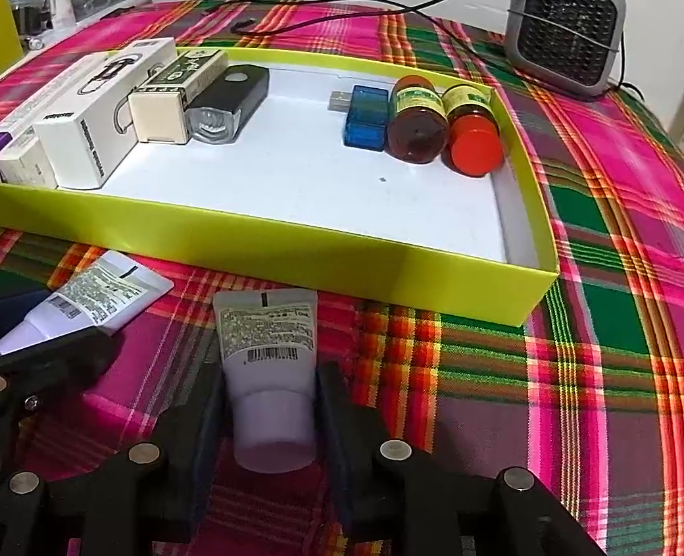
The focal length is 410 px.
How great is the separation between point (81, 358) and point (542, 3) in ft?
1.44

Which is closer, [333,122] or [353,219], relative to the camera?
[353,219]

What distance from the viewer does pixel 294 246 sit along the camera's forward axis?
0.442 feet

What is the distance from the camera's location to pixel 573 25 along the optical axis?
288 millimetres

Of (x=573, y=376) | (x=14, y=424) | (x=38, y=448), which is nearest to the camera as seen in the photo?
(x=14, y=424)

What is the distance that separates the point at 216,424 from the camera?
0.10 metres

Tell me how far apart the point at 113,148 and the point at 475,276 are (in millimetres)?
179

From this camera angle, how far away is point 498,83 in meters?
0.31

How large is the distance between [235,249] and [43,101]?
160 millimetres

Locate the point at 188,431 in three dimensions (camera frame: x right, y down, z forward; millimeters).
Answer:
(-34, 36, 83)

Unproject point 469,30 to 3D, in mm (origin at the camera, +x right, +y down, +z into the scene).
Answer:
(176, -309, 431)

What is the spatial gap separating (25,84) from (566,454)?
0.48 m

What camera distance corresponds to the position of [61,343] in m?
0.10

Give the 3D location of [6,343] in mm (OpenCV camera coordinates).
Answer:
(-106, 22, 97)

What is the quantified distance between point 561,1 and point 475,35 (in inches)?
6.06

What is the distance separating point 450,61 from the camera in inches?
13.19

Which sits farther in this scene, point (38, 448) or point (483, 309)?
point (483, 309)

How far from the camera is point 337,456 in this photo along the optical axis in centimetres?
8.3

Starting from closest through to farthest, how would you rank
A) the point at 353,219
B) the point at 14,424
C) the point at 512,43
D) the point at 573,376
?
the point at 14,424 < the point at 573,376 < the point at 353,219 < the point at 512,43

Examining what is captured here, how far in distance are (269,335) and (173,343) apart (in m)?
0.04

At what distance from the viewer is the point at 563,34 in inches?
11.79

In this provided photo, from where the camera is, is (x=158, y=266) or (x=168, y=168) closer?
(x=158, y=266)

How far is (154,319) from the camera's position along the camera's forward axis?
13.7cm
